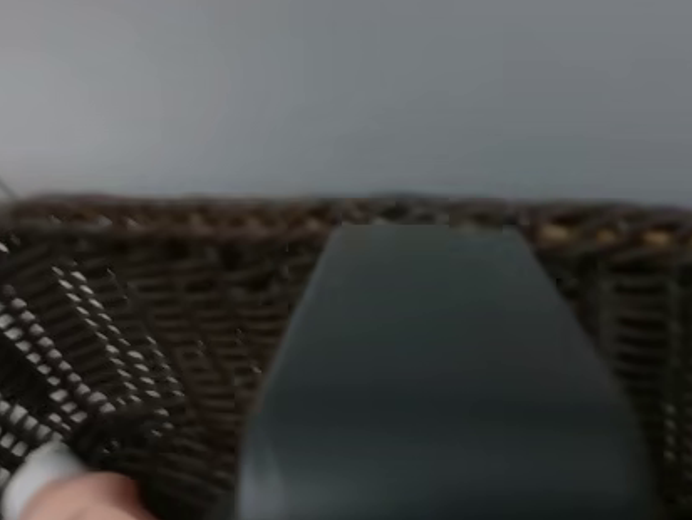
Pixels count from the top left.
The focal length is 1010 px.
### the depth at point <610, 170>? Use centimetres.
From where the picture was taken, point <610, 170> is about 37.1 cm away.

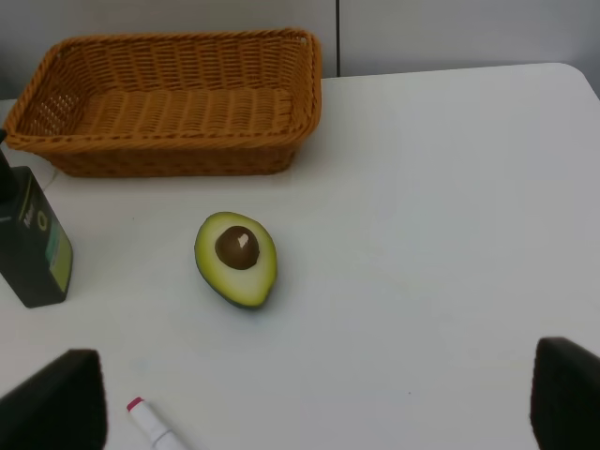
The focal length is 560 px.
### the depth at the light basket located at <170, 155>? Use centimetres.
From where the picture was taken, the light basket located at <170, 155> is about 53.1 cm away.

